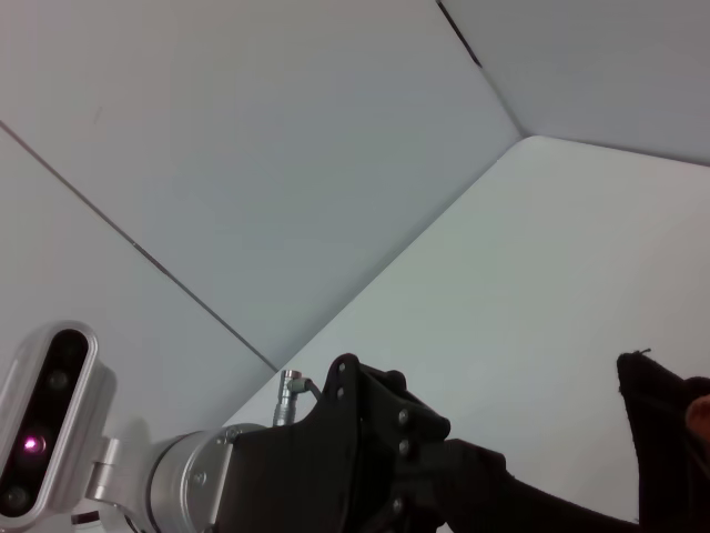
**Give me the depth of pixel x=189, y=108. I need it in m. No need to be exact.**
Close to 0.65 m.

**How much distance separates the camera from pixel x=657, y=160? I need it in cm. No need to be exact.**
60 cm.

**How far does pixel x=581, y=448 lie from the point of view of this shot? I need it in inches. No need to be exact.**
Somewhere near 17 in.

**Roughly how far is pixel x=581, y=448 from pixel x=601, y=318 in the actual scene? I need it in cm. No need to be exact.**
approx 11 cm

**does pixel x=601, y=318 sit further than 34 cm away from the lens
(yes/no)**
Yes.

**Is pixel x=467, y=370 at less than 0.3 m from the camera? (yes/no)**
No.

